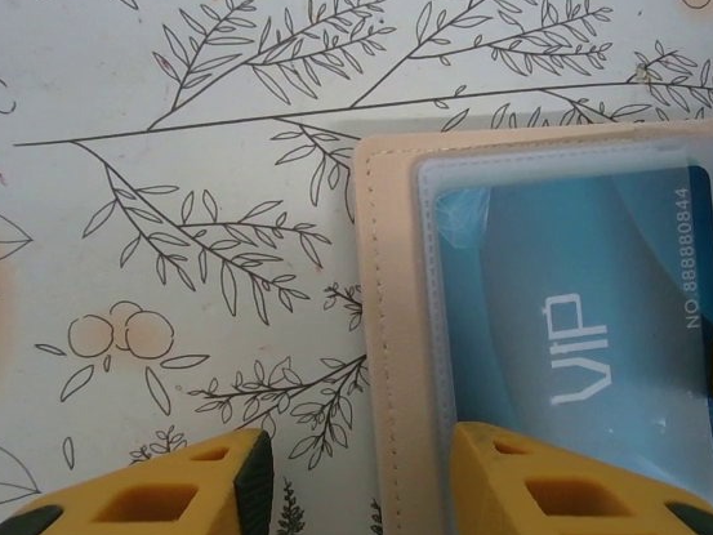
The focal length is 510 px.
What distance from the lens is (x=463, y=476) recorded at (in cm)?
8.5

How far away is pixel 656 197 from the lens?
0.329 ft

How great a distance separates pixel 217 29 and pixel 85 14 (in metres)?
0.025

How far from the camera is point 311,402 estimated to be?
10.0 cm

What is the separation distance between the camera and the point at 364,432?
4.00 inches

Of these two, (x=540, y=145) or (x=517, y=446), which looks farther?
(x=540, y=145)

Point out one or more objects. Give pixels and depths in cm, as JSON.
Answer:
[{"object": "blue credit card", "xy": [588, 315], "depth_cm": 9.8}]

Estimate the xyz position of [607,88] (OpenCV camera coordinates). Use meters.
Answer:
(0.056, -0.040, 0.112)

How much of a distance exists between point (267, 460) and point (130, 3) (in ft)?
0.299

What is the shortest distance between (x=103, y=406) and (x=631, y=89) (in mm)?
129

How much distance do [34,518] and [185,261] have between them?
4.9 cm

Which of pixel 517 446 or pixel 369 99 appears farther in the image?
pixel 369 99

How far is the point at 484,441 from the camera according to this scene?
0.082 meters

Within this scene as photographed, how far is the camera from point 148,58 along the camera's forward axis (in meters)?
0.098

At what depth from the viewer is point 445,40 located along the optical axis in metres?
0.107

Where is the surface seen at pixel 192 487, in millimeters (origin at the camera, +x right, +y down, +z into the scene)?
(-23, 31, 70)

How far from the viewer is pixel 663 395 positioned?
0.099 metres
